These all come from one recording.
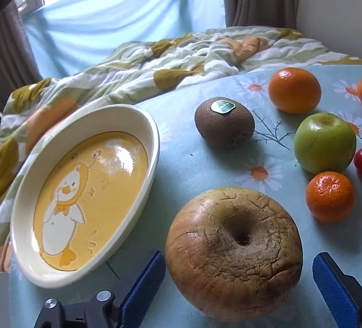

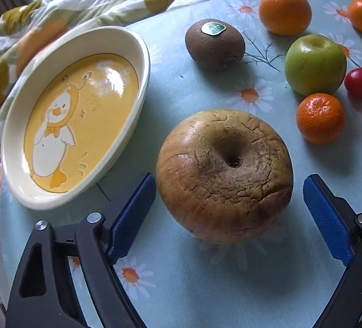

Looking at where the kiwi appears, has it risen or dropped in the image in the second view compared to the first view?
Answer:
risen
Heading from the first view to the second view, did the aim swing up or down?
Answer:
down
